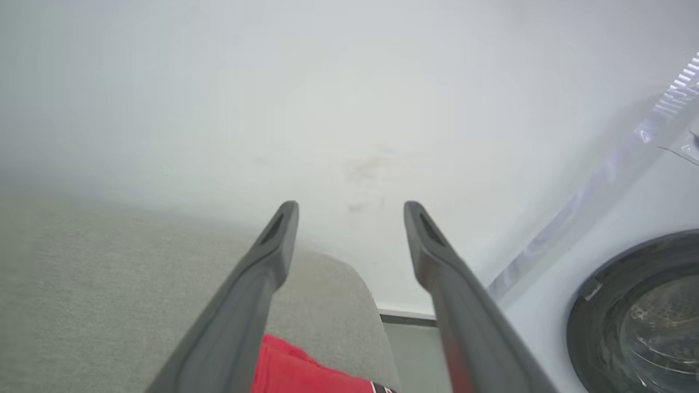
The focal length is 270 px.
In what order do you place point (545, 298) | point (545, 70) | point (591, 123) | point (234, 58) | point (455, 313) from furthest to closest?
point (545, 298), point (591, 123), point (545, 70), point (234, 58), point (455, 313)

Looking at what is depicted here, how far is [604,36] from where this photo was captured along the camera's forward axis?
44.2 centimetres

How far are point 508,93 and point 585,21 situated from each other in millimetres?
162

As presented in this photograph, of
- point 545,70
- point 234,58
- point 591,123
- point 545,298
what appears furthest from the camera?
point 545,298

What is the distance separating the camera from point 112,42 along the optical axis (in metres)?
0.363

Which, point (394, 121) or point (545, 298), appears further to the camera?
point (545, 298)

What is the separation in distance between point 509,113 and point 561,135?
0.447 ft

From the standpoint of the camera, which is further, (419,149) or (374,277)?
(374,277)

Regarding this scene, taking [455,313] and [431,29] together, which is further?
[431,29]

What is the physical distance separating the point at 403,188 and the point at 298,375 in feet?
1.332

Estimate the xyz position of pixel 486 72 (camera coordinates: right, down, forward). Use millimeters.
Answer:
(240, -207, 456)

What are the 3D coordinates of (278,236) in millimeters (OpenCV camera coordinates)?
(-23, 14, 89)

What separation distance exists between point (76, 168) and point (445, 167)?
2.198ft

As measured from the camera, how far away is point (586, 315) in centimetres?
60.7

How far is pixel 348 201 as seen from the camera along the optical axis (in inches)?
21.96

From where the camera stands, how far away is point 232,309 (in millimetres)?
65

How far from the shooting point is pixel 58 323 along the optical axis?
21.1cm

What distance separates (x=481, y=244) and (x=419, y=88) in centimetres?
43.5

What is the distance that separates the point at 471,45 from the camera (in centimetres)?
43.1

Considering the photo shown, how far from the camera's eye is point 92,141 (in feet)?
1.391

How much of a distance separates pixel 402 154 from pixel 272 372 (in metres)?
0.410

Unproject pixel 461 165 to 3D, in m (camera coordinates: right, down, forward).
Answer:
(0.232, -0.057, 0.546)

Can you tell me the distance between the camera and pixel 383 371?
1.046ft
